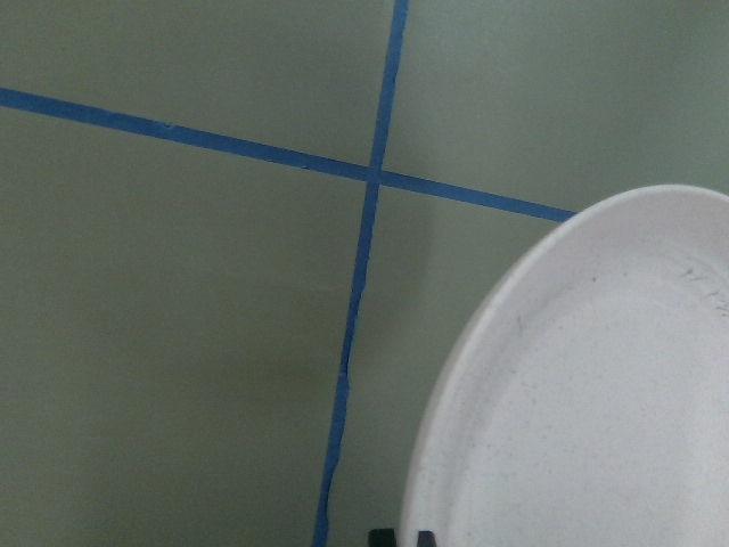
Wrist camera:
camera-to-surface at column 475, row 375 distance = 16.9 centimetres
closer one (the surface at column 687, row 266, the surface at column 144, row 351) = The surface at column 687, row 266
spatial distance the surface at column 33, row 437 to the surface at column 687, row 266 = 34.1 centimetres
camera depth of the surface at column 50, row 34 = 29.1 centimetres
